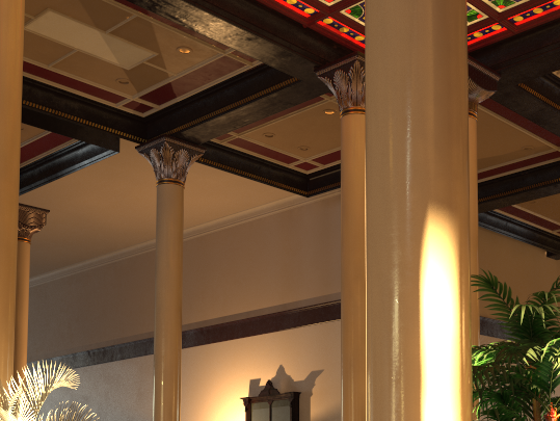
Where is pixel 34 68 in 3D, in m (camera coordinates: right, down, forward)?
(-2.80, -1.56, 11.71)

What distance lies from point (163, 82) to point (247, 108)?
1.04m

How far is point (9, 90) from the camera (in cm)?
752

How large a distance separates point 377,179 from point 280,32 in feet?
24.2

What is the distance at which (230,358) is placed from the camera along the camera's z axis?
54.9 feet

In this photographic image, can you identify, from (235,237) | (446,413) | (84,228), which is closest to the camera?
(446,413)

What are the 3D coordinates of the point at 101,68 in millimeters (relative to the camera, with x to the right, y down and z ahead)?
(-2052, -1576, 11622)

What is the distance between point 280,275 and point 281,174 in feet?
7.56

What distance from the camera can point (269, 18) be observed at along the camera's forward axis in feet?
33.1

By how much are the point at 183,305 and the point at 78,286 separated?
3925 millimetres

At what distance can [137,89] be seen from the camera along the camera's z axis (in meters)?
12.1

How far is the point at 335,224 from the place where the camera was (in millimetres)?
15411

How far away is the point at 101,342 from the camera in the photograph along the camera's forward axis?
19999mm

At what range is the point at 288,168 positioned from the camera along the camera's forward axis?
47.8ft

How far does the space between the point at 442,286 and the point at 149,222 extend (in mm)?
15494

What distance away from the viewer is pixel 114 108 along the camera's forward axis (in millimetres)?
12661

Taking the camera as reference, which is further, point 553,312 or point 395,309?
point 553,312

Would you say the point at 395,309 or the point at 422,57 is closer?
the point at 395,309

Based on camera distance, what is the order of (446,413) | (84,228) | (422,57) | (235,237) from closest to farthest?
(446,413) < (422,57) < (235,237) < (84,228)

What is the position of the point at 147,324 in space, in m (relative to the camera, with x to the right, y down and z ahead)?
(-2.66, 2.32, 18.88)

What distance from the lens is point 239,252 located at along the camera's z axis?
17.1m

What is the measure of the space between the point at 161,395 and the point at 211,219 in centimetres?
624

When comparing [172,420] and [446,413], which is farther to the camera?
[172,420]
